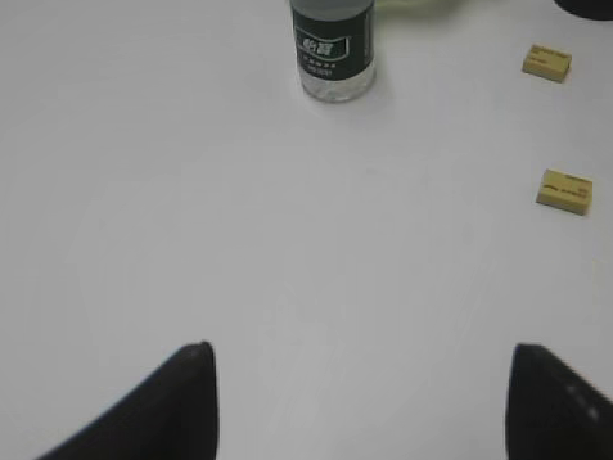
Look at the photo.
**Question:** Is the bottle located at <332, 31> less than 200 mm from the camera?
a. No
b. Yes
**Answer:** a

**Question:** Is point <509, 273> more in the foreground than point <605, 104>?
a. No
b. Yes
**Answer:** b

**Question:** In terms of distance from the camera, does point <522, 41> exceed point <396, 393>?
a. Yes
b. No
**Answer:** a

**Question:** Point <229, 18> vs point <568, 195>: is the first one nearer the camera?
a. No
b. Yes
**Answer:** a

